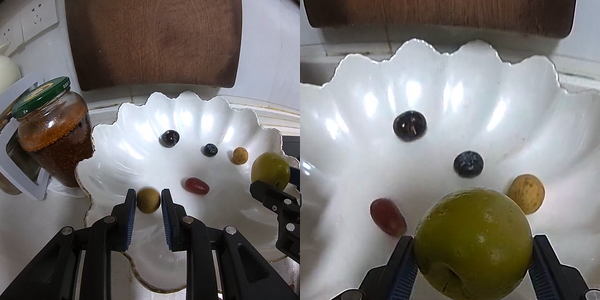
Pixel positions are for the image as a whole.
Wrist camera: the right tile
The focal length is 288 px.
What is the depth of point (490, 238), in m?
0.098
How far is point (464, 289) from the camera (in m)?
0.102
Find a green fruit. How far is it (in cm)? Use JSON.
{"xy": [474, 245], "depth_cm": 9.7}
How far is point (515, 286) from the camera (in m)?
0.103
